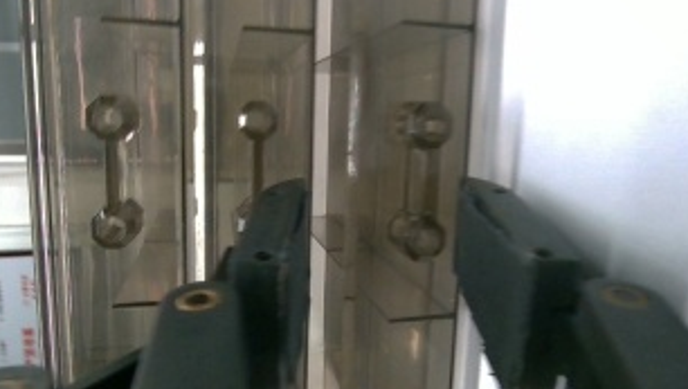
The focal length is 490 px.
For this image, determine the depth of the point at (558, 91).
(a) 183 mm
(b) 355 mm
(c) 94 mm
c
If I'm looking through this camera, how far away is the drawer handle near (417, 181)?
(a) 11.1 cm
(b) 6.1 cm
a
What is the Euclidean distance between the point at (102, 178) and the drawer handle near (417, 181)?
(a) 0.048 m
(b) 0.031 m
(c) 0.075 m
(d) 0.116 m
c
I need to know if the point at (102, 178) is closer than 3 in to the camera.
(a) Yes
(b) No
b
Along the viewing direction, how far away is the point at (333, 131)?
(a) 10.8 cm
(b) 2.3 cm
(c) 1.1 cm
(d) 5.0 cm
a
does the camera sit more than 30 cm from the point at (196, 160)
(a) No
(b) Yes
a
